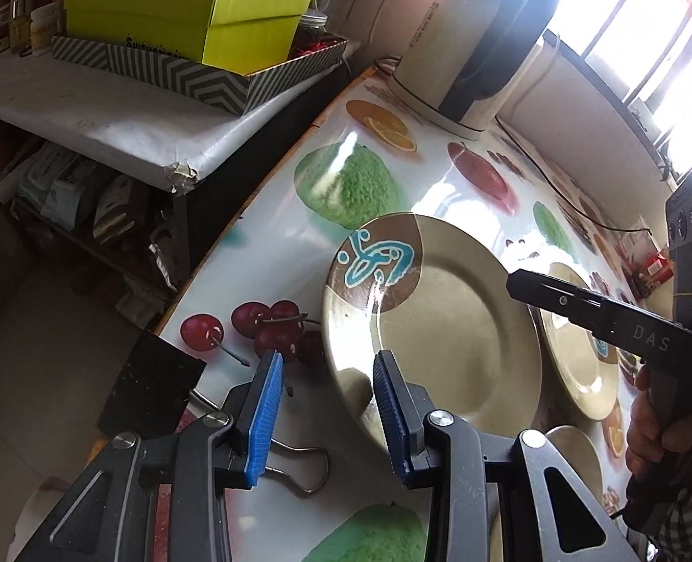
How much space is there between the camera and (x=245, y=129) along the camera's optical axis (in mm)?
213

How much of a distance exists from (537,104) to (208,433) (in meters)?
0.68

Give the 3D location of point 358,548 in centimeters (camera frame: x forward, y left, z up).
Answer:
(10.0, -0.8, -11.7)

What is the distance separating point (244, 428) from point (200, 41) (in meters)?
0.25

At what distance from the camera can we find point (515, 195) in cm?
31.4

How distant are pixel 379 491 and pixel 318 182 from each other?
17.9cm

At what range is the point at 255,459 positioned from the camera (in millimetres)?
68

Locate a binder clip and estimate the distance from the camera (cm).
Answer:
(296, 463), 11.3 cm

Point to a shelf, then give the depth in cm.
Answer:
(87, 111), 16.0 cm

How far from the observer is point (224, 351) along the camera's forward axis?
0.12 m

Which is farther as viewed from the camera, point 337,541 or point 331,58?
point 331,58

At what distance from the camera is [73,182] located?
0.33 m

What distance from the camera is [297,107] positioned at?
0.957 feet

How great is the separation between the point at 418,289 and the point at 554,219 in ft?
0.99

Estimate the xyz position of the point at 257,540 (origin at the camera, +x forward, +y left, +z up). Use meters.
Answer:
(0.090, 0.033, -0.104)

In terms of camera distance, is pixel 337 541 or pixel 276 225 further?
pixel 276 225

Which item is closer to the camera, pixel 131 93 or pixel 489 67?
pixel 131 93

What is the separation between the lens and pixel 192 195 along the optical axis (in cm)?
21.9

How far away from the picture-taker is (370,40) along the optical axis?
433 millimetres
